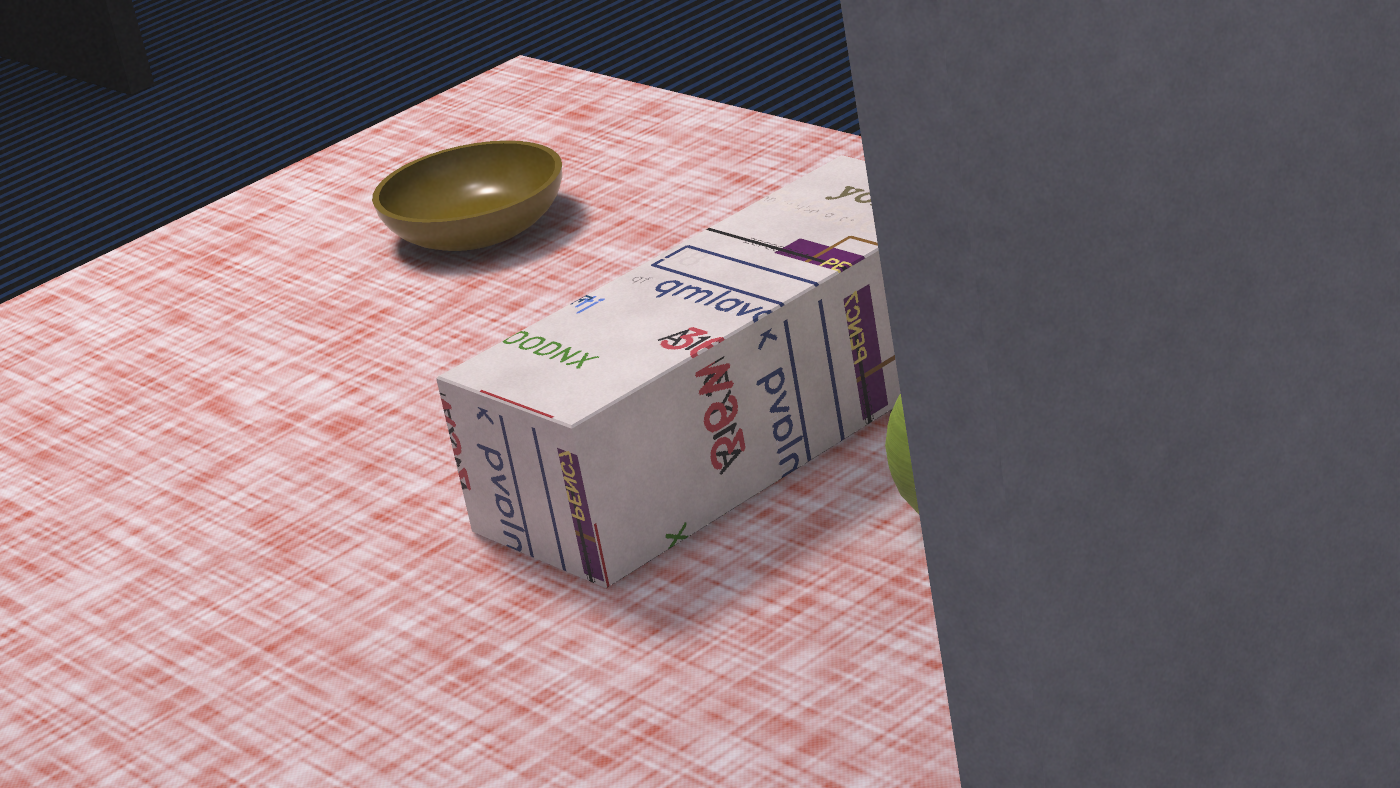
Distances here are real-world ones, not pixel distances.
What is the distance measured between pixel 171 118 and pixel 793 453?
10.067 ft

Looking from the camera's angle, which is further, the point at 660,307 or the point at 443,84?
the point at 443,84

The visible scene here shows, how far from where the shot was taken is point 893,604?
37.53 inches

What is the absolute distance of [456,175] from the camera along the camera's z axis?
4.280ft

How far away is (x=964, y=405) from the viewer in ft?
1.491

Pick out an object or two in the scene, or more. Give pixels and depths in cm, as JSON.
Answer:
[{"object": "bowl", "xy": [469, 194], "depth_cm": 130.2}]

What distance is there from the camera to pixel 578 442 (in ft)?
3.173

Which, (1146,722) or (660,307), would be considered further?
(660,307)

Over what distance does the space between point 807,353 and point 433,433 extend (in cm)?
16.5

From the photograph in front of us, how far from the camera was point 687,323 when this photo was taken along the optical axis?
101.7cm

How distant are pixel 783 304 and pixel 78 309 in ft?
1.297

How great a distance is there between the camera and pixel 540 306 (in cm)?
120.1

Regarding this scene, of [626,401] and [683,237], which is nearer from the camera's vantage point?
[626,401]

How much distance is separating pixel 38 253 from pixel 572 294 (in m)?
2.555

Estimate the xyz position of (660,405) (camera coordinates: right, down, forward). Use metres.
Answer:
(-0.013, 0.004, 0.989)

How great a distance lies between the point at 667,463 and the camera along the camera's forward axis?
99.8 centimetres

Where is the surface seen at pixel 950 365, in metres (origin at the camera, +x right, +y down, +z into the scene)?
(0.039, -0.004, 0.453)

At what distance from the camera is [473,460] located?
40.13 inches
